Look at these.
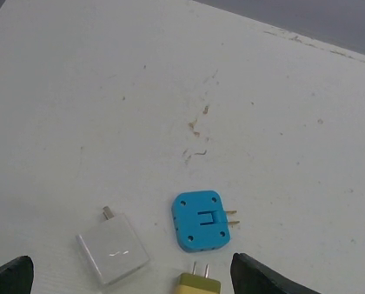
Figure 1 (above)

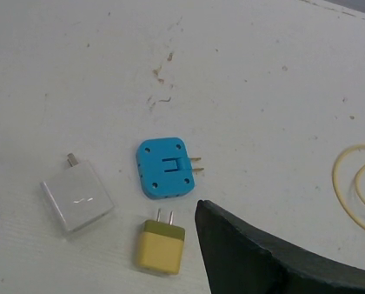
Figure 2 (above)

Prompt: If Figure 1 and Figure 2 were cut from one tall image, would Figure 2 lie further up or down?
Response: Down.

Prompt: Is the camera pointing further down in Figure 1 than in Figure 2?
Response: No.

